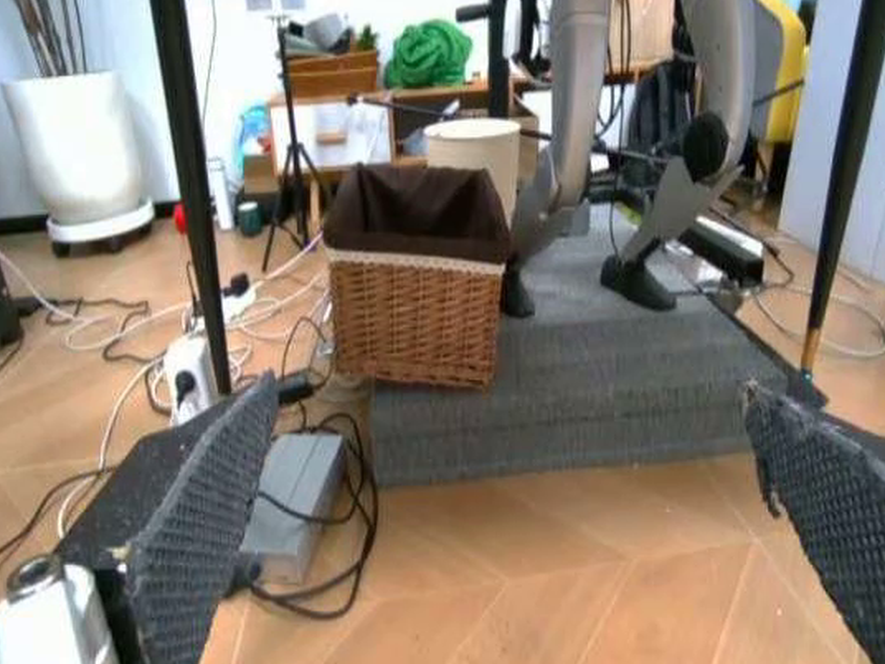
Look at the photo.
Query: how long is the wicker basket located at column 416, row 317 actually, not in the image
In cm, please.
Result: 28.5
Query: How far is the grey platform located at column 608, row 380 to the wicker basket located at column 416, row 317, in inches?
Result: 14.3
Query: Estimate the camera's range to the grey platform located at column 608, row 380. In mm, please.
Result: 984
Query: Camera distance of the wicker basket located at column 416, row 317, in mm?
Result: 928
